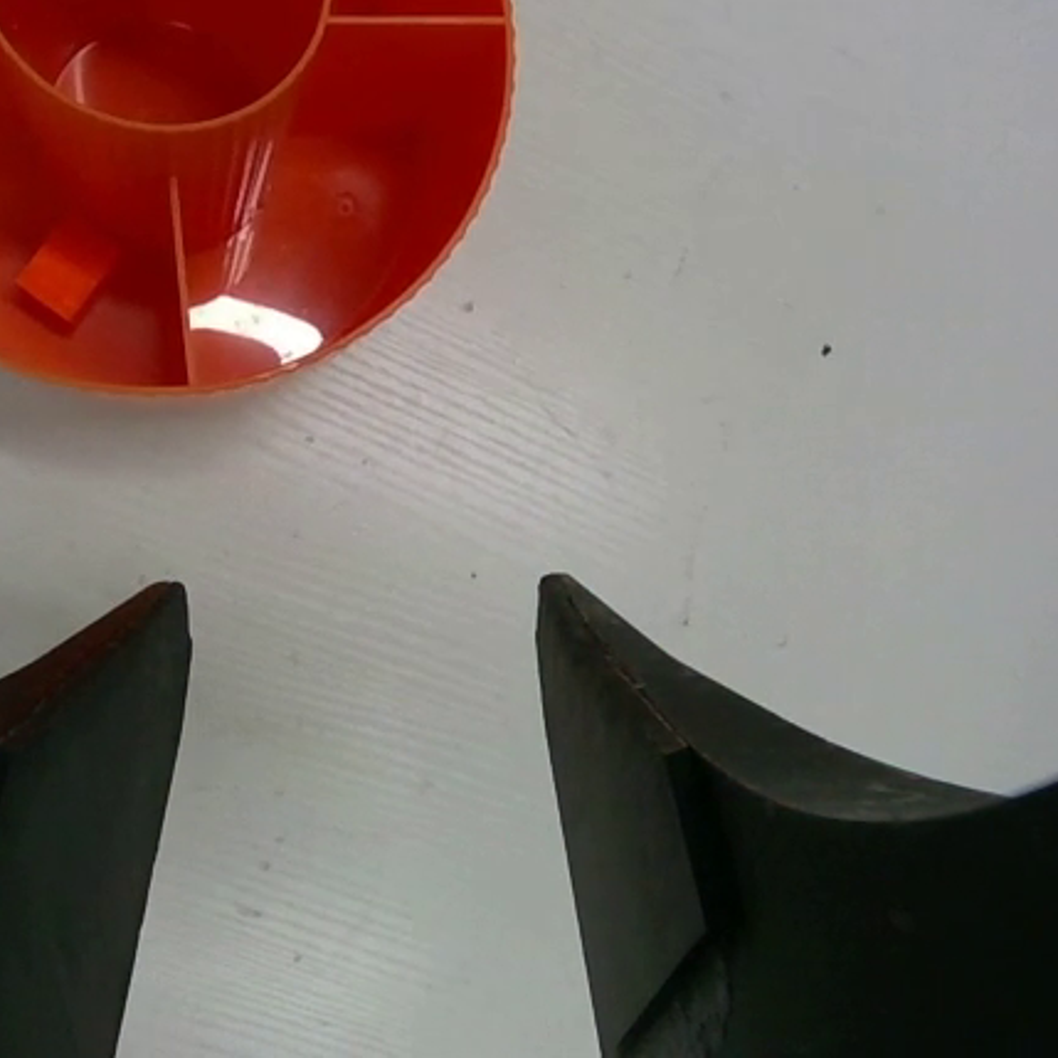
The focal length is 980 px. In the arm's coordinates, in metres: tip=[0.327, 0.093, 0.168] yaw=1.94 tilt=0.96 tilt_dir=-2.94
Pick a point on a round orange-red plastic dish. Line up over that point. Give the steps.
Round orange-red plastic dish: at (149, 131)
Where the gripper would land: (268, 570)
Gap right in the picture ≈ -0.033 m
Gap up in the picture ≈ 0.079 m
Picture right, in the arm's axes = (cos(yaw), sin(yaw)) = (cos(1.94), sin(1.94)) = (-0.361, 0.933)
Picture up, in the arm's axes = (-sin(yaw), cos(yaw)) = (-0.933, -0.361)
Move = gap right × picture right + gap up × picture up = -0.033 × (-0.361, 0.933) + 0.079 × (-0.933, -0.361) = (-0.062, -0.059) m
New position = tip + move = (0.327, 0.093) + (-0.062, -0.059) = (0.265, 0.034) m
Distance to move = √((-0.062)² + (-0.059)²) = 0.086 m
Lined up before moving (within 0.02 m)? 0.086 ≥ 0.02, so no
